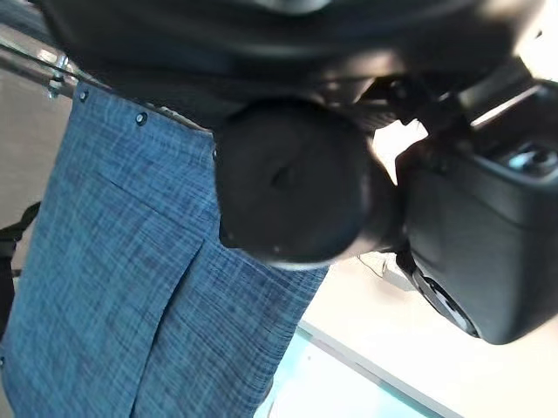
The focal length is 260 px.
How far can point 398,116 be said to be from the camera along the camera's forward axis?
67 mm

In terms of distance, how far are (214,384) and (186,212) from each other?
0.133m

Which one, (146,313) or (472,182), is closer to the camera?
(472,182)

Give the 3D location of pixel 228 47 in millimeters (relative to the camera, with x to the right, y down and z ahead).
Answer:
(-10, -27, 42)

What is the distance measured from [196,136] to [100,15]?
20.5cm

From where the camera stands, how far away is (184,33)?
4.0 centimetres

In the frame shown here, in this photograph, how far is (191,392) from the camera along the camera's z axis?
0.644 feet

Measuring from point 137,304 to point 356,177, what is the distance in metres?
0.237

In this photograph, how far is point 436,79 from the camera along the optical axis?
0.056 m

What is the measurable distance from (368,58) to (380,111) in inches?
0.87

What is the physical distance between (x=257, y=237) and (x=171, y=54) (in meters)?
0.035

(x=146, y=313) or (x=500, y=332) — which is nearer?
(x=500, y=332)

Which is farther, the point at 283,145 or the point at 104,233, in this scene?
the point at 104,233

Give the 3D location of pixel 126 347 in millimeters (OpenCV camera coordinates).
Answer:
(-138, 109, 221)

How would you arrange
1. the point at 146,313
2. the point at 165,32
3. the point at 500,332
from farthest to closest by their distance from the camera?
the point at 146,313, the point at 500,332, the point at 165,32

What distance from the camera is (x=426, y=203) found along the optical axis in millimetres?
63

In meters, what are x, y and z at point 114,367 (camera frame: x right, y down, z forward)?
(-0.151, 0.128, 0.224)

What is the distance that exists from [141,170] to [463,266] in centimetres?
25.7

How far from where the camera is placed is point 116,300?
232 millimetres

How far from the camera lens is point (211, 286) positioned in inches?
7.98

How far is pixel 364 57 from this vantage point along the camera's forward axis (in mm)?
46

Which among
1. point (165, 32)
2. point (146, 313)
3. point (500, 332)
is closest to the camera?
point (165, 32)

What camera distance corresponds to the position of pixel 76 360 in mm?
245
